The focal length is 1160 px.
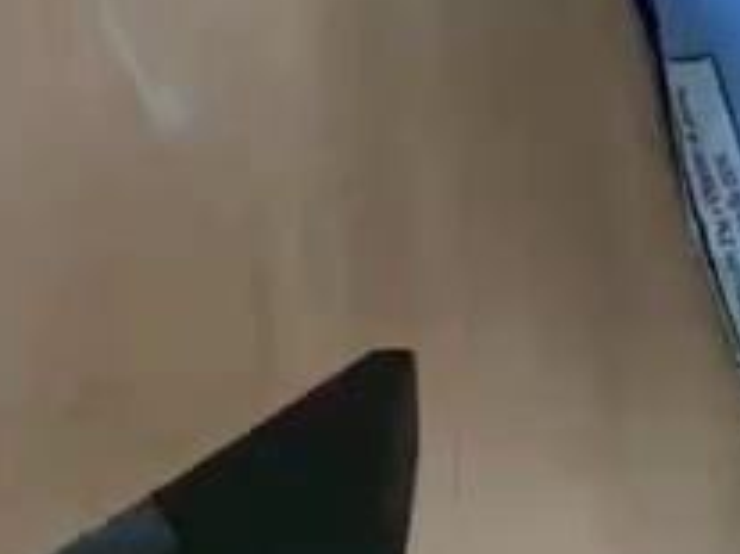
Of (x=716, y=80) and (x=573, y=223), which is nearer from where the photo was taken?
(x=716, y=80)

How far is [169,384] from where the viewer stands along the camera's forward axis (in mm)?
126

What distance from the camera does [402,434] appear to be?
0.098 meters

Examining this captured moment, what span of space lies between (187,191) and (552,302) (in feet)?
0.126

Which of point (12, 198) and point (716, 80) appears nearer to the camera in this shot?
point (716, 80)

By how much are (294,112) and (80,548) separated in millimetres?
57

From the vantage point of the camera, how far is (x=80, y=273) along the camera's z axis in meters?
0.125

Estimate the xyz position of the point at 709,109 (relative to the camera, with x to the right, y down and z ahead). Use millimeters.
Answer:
(29, -14, 96)

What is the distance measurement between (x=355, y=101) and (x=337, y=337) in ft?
0.080

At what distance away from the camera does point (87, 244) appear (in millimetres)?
124

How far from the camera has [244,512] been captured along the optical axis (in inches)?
2.96

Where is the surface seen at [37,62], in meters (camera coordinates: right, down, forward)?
(-0.032, -0.021, 0.121)

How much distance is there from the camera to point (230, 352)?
4.89 inches

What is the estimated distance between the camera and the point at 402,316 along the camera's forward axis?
12.2 centimetres

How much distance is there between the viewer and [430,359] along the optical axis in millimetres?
122

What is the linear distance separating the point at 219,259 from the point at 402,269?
0.018 metres

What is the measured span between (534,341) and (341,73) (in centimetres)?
3.4

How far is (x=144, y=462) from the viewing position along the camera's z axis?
128mm

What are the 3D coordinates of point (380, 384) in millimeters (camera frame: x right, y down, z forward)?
(1, 9, 97)

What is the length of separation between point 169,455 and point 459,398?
3.1 cm
